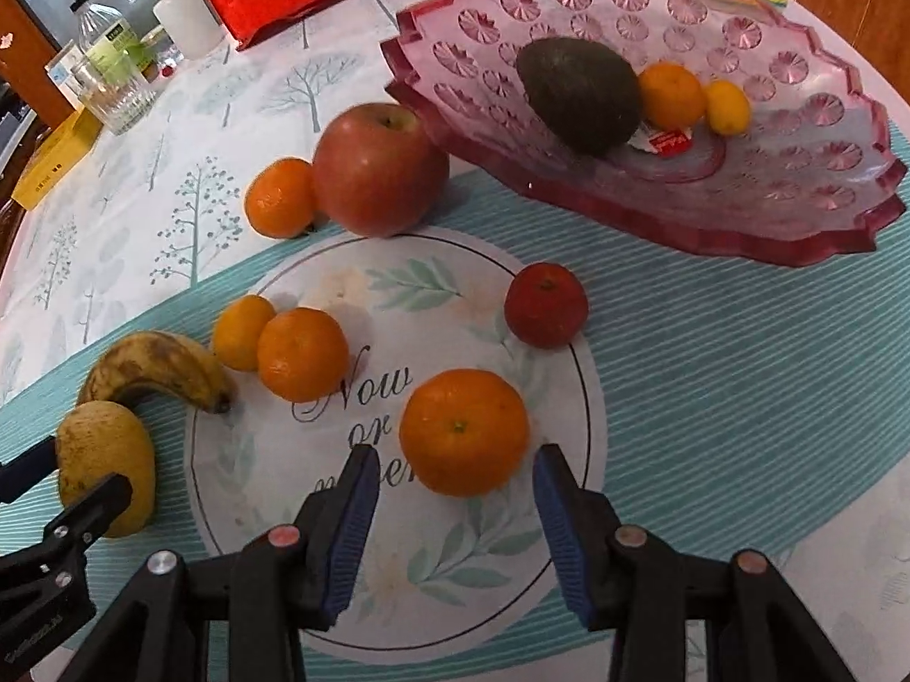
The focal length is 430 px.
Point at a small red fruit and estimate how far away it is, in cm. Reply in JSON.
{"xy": [546, 305], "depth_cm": 15.4}
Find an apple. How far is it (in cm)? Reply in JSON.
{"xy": [378, 168], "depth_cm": 16.4}
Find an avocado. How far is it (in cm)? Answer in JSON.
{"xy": [576, 95], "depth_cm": 16.6}
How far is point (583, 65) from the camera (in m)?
0.16
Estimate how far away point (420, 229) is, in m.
0.21
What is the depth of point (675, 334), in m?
0.17
